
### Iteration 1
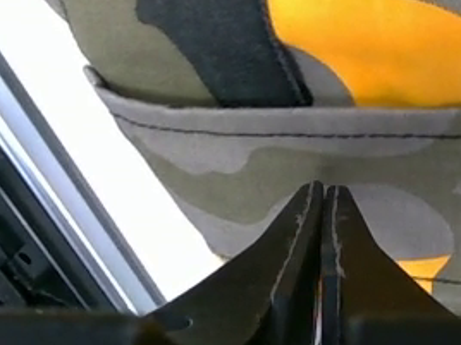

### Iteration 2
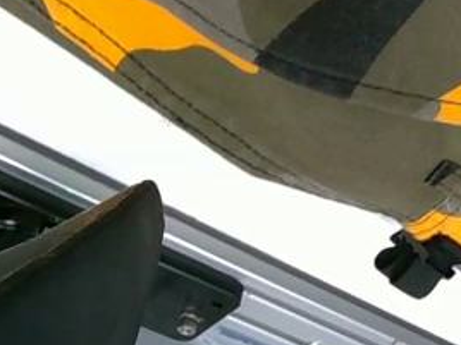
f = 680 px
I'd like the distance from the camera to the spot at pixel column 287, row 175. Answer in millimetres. 228
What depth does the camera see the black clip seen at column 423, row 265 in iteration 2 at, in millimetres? 248
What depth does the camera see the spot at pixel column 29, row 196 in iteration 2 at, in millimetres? 328
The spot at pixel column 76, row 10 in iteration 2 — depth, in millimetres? 210
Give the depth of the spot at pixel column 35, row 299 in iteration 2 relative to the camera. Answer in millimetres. 98
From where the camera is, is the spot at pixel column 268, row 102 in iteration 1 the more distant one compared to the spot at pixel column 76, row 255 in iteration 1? no
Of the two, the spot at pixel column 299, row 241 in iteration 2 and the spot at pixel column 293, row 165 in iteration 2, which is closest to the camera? spot at pixel column 293, row 165 in iteration 2
